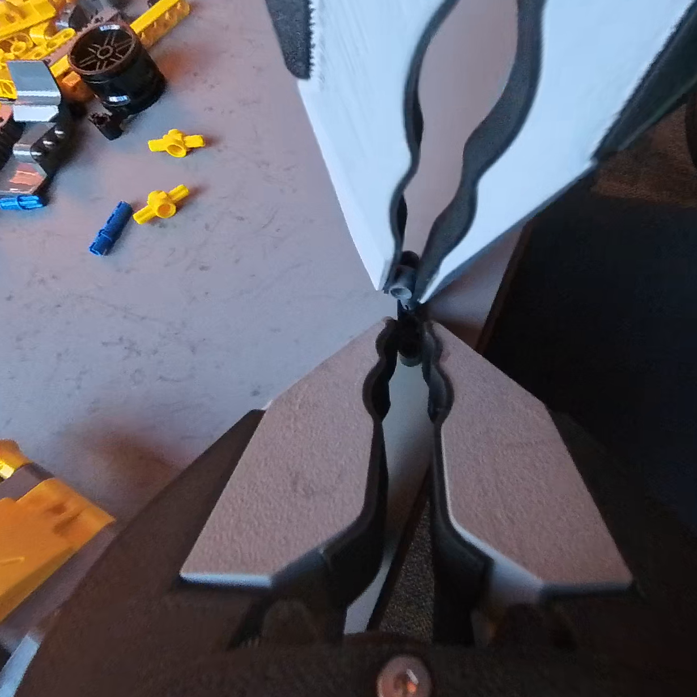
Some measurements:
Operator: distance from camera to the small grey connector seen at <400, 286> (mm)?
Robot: approx. 139 mm
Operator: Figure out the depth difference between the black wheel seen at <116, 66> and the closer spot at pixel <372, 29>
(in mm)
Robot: approx. 125 mm
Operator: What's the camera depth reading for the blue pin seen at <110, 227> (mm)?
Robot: approx. 196 mm
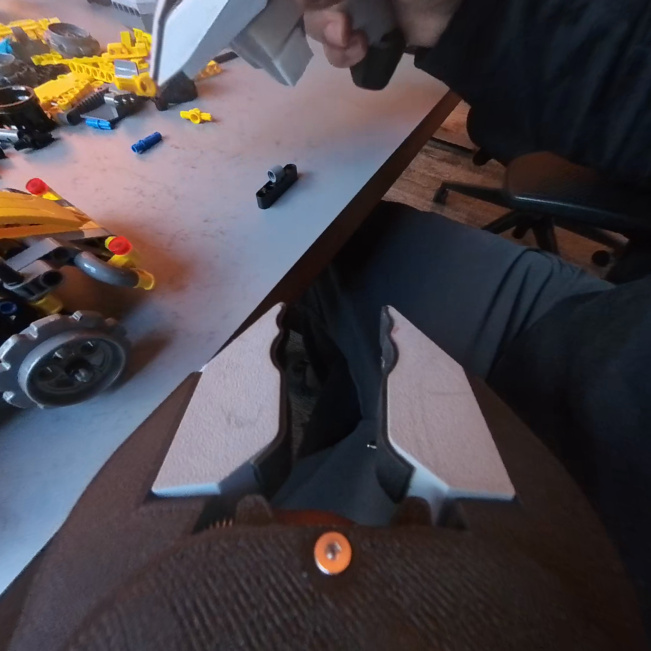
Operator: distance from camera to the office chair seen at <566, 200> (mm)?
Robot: approx. 260 mm
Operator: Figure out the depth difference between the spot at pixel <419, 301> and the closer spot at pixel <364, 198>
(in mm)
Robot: approx. 42 mm
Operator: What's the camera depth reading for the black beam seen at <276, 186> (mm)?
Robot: approx. 193 mm
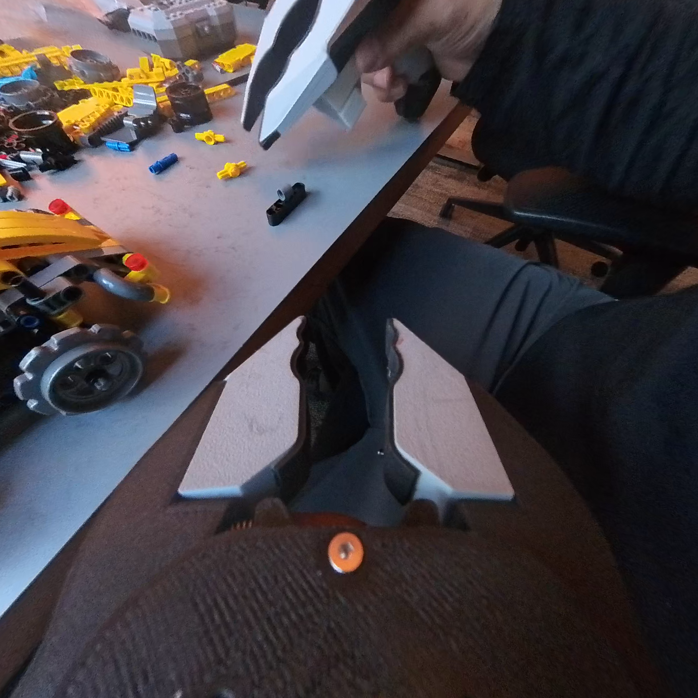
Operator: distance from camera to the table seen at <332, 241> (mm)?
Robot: approx. 184 mm
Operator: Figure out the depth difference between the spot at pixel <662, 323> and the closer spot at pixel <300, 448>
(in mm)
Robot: approx. 83 mm
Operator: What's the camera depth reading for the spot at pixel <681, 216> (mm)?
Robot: approx. 259 mm
